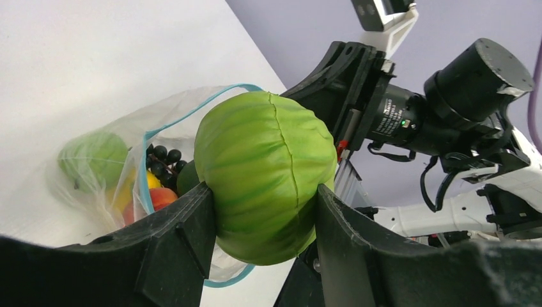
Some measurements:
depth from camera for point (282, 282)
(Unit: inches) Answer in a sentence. Looking through the camera, point (282, 282) is about 21.0 inches away.
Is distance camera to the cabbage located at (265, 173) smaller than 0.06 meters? no
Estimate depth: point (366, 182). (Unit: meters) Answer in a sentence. The camera sees point (366, 182) at a depth of 0.922 meters.
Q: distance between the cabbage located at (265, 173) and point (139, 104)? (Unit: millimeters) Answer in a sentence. Taking depth into account, the cabbage located at (265, 173) and point (139, 104) are 409 millimeters apart.
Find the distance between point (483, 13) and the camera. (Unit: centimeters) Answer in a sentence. The depth of point (483, 13) is 56.6 centimeters.
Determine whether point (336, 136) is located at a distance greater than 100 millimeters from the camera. yes
